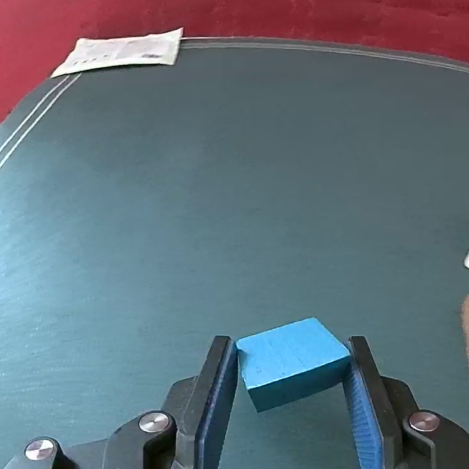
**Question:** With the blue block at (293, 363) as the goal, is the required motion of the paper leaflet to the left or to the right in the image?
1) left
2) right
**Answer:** 2)

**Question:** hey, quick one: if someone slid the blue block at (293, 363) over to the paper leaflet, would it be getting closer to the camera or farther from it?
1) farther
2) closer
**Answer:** 1)

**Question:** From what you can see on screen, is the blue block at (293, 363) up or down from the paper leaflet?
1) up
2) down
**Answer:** 2)

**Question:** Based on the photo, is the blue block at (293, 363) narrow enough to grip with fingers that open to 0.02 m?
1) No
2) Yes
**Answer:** 1)

